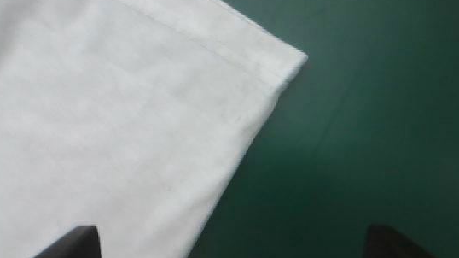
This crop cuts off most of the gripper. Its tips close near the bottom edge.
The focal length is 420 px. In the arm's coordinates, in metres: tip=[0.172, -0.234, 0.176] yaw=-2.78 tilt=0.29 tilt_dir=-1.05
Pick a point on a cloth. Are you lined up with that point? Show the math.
Cloth: at (119, 90)
Going straight down, the gripper lands at: (243, 190)
Gap right in the image ≈ -0.062 m
Gap up in the image ≈ 0.054 m
Image right, in the arm's axes = (cos(yaw), sin(yaw)) = (cos(-2.78), sin(-2.78)) = (-0.935, -0.354)
Image up, in the arm's axes = (-sin(yaw), cos(yaw)) = (0.354, -0.935)
Move = gap right * image right + gap up * image up = -0.062 * (-0.935, -0.354) + 0.054 * (0.354, -0.935) = (0.077, -0.029) m
Target = tip + move = (0.172, -0.234) + (0.077, -0.029) = (0.249, -0.263) m
Distance to move = sqrt(0.077^2 + (-0.029)^2) = 0.082 m
Lined up (within 0.02 m)? 0.082 >= 0.02, so no
